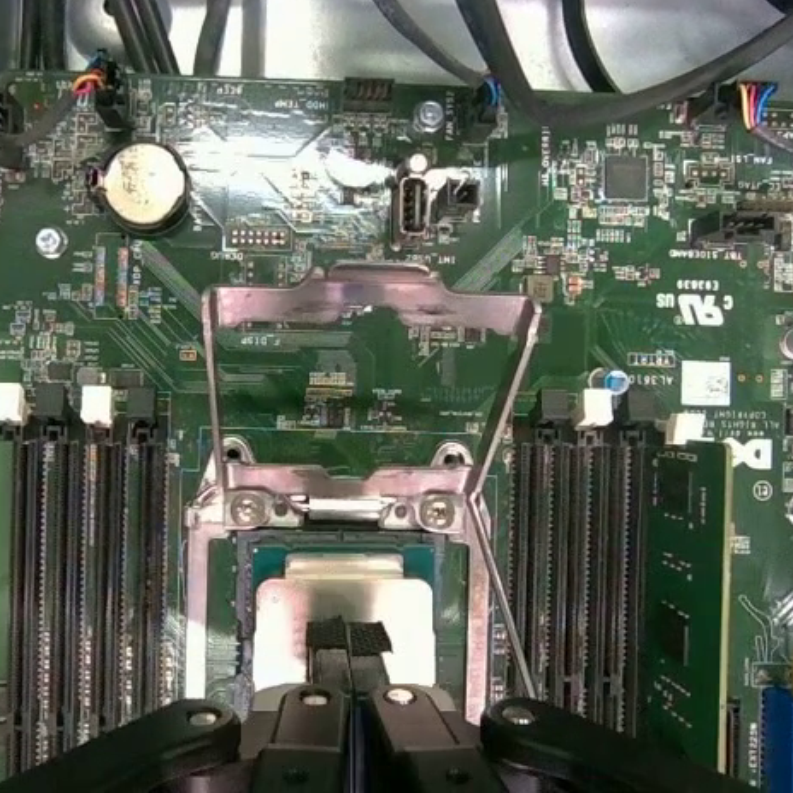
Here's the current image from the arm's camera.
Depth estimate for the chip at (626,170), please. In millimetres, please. 175
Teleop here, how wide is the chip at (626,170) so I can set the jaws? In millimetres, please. 11
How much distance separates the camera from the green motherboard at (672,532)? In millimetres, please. 158
